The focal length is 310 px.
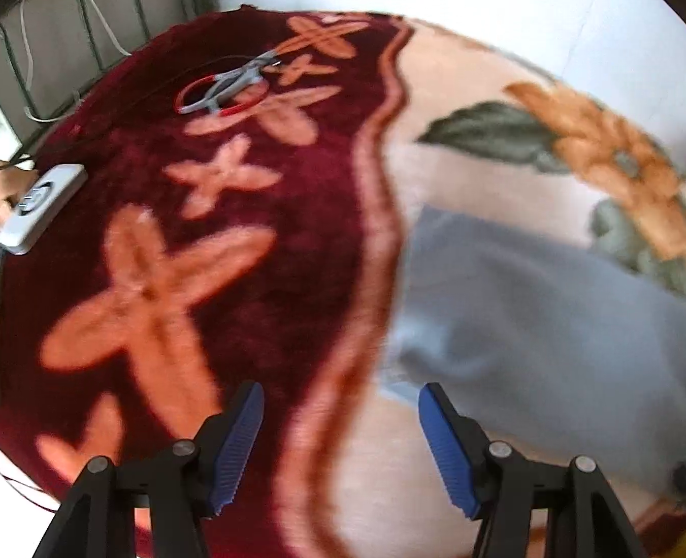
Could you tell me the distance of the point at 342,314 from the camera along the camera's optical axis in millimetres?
176

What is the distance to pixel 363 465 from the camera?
0.14 m

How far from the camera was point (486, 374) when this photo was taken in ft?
0.52

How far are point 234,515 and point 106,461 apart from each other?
96mm

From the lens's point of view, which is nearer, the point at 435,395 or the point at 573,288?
the point at 435,395

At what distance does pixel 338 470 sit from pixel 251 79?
42.0 cm

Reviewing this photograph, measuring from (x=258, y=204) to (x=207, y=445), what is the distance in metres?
0.18

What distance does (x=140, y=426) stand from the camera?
5.25 inches

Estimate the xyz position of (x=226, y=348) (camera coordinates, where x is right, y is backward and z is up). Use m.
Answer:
(-0.065, -0.162, -0.038)

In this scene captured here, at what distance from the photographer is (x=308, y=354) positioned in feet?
0.54

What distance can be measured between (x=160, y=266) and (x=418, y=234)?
0.17 metres

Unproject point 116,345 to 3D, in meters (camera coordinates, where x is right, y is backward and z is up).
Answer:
(-0.140, -0.151, -0.038)

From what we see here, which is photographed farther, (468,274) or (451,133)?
(451,133)

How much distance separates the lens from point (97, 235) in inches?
7.24

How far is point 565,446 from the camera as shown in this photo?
0.13 m

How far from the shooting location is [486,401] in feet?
0.49
